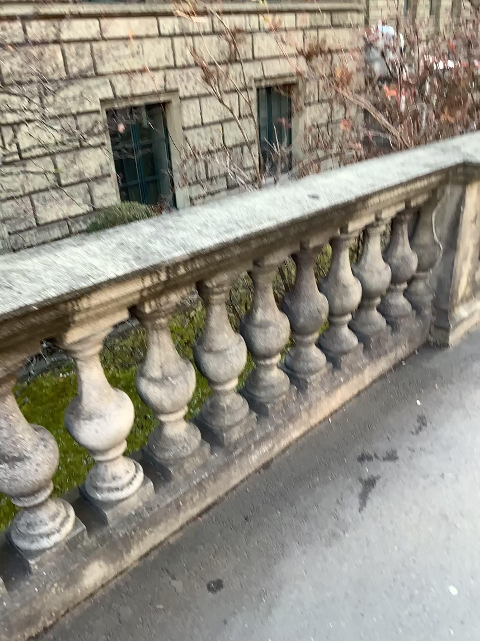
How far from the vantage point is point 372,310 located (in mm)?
2691

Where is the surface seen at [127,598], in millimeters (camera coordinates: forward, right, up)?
(1668, -352, -898)

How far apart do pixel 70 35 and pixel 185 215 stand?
675mm

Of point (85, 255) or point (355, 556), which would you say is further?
point (355, 556)

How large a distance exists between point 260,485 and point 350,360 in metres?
0.78

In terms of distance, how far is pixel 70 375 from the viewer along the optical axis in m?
2.43

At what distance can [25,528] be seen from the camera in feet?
5.06

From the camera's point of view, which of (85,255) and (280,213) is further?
(280,213)

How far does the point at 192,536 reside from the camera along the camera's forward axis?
1.88m

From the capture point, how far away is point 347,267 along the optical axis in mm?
2402

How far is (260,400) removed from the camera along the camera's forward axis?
7.06 ft

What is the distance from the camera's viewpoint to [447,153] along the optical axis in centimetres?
257

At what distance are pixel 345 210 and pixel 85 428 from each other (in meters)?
1.23

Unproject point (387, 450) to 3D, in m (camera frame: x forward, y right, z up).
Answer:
(2.26, 0.63, -0.59)

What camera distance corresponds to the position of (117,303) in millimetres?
1394

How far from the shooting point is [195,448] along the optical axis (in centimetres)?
193

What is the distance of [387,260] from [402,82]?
152 cm

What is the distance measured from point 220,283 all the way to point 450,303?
1.78 m

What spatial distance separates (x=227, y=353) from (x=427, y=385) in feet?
4.17

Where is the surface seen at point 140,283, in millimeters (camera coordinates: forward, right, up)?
(1404, -263, 81)

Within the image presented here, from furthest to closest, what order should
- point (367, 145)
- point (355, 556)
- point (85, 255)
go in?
point (367, 145) > point (355, 556) > point (85, 255)

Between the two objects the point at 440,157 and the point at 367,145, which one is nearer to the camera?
the point at 440,157

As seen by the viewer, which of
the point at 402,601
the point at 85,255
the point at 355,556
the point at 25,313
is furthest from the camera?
the point at 355,556
